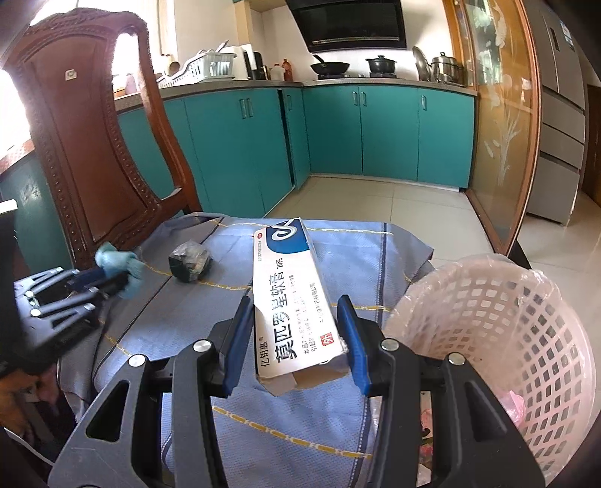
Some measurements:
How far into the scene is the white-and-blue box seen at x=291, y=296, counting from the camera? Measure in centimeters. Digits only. 11.6
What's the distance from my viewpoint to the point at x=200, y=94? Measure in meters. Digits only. 0.694
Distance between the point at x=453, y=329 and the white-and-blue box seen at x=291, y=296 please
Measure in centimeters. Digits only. 24.9
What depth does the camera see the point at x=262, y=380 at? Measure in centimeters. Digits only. 8.3
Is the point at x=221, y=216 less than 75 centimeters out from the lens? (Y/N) Y
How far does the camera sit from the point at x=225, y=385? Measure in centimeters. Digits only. 6.2
